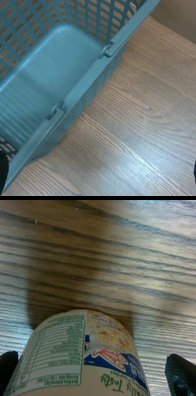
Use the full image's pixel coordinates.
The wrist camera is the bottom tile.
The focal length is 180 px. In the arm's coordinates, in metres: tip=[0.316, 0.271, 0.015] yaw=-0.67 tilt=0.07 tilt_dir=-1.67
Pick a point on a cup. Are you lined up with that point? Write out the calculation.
Cup: at (82, 344)
Where the gripper would land: (91, 337)
Offset right in the image ≈ -0.004 m
Offset up in the image ≈ 0.023 m, ignoring height (the point only appears below the landing spot because of the viewpoint)
Image right, in the arm's axes = (cos(yaw), sin(yaw)) = (cos(-0.67), sin(-0.67)) = (0.784, -0.621)
Image up, in the arm's axes = (-sin(yaw), cos(yaw)) = (0.621, 0.784)
Move = offset right * image right + offset up * image up = -0.004 * (0.784, -0.621) + 0.023 * (0.621, 0.784) = (0.011, 0.021) m
Target = tip + move = (0.316, 0.271) + (0.011, 0.021) = (0.327, 0.292) m
Distance to move = sqrt(0.011^2 + 0.021^2) = 0.024 m
Lined up (within 0.02 m)? 0.024 >= 0.02, so no
